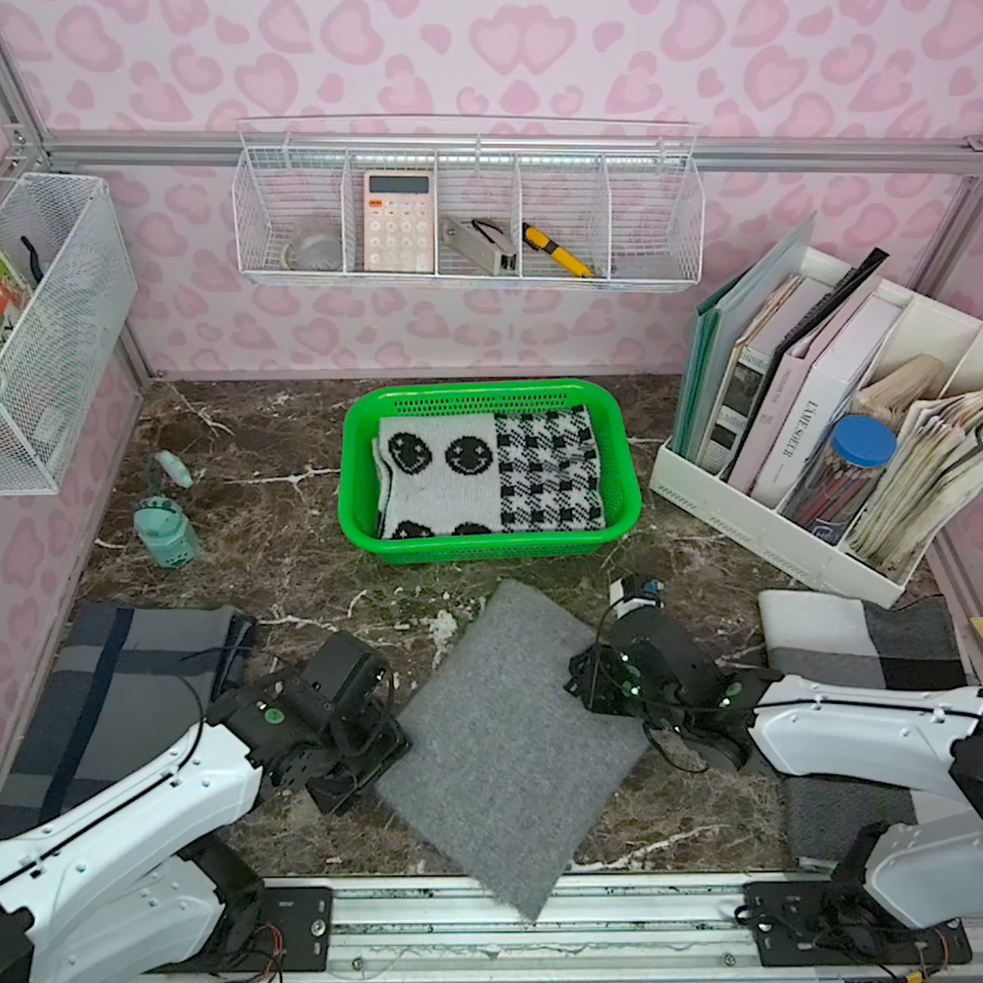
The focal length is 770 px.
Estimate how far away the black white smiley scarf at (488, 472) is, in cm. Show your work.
Real span ≈ 29.2 cm
Edges: (377, 478), (600, 466)
Apparent span = √((600 - 377)² + (478 - 466)²) = 223 px
Depth = focal length × real span / apparent span = 770 × 29.2 / 223 = 100.8 cm
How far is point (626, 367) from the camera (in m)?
1.267
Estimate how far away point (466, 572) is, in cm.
100.7
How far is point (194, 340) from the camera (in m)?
1.228
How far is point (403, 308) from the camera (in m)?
1.182
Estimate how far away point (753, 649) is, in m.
0.938
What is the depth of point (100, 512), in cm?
111.4
